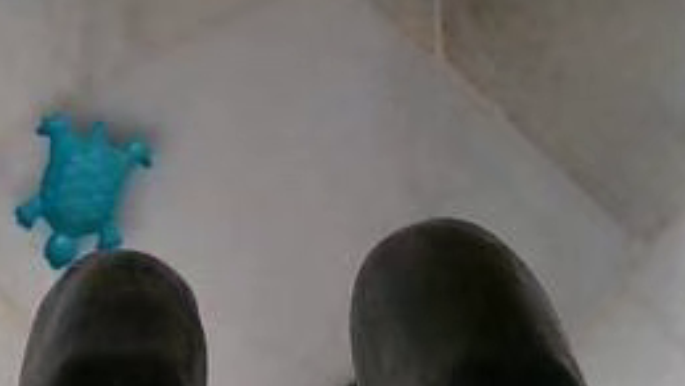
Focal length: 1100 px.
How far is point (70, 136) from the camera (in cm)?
66.3
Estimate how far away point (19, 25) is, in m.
0.672
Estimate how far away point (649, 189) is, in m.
0.649
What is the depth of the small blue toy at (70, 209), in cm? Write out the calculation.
Actual size ≈ 9.0 cm
Edge pixels: (50, 266), (102, 124)
Size in the image = √((102 - 50)² + (266 - 124)²) = 151 px
Distance from the camera = focal length × actual size / size in the image = 1100 × 9.0 / 151 = 65.6 cm
